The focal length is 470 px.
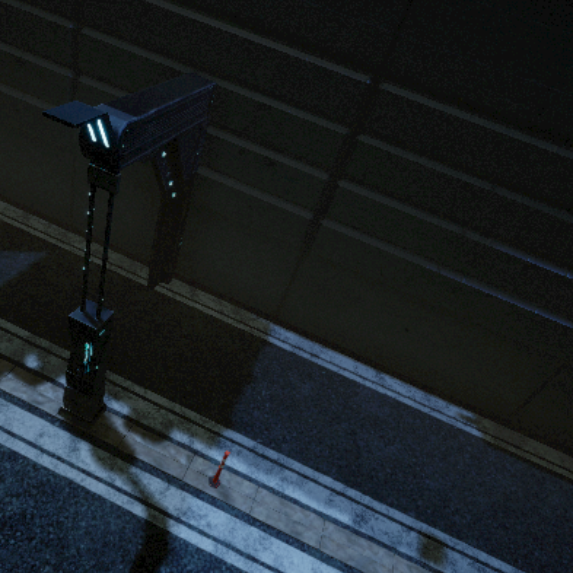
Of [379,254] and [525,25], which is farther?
[379,254]

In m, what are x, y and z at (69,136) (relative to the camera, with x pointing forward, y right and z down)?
(10.45, -5.11, -3.51)

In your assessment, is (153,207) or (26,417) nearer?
(26,417)

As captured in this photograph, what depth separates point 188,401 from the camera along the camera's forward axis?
903cm

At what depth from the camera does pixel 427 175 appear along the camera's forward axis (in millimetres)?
9046

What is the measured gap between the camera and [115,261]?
1157cm

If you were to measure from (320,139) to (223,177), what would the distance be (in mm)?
2272

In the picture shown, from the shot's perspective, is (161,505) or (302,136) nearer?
(161,505)

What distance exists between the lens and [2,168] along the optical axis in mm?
11568

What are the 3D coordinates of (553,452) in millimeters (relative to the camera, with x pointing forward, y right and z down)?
(11523, 6073, 3856)

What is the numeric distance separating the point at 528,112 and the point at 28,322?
10.1 meters

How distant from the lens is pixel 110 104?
21.4 ft

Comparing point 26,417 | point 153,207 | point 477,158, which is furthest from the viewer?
point 153,207

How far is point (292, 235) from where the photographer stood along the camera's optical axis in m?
10.3

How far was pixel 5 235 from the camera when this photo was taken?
10929mm

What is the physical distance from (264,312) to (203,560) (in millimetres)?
6195

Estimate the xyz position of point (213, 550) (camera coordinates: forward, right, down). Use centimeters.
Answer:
(705, -115, 408)

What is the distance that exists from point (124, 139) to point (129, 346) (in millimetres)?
4758

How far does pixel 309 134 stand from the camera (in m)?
9.14

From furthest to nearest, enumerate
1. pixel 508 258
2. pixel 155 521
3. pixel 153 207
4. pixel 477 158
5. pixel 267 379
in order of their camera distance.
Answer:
pixel 153 207 → pixel 267 379 → pixel 508 258 → pixel 477 158 → pixel 155 521

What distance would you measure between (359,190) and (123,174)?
553 centimetres

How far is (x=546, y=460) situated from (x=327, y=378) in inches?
206

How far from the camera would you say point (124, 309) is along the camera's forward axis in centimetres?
1036
